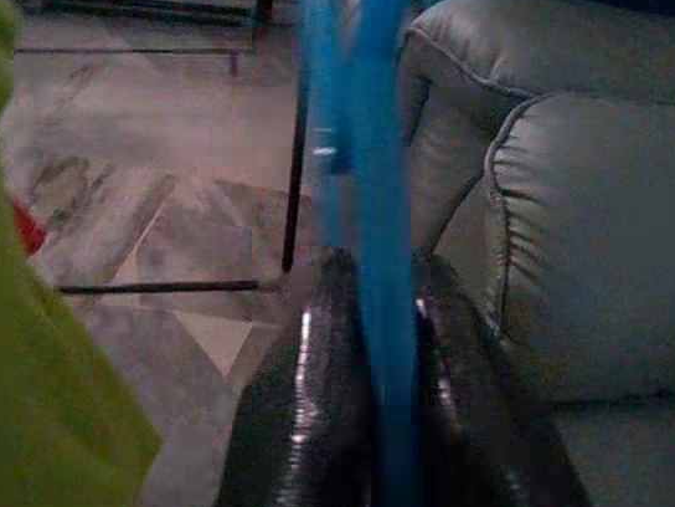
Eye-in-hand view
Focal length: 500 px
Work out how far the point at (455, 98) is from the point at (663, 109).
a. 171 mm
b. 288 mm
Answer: a.
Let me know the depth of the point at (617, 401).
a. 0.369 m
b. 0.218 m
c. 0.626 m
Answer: a.
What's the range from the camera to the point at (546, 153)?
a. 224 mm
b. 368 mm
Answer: b.
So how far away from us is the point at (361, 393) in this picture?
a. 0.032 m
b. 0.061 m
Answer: b.
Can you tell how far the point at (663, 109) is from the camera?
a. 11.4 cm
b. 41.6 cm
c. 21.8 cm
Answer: b.
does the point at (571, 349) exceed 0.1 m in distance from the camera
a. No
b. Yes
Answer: b.
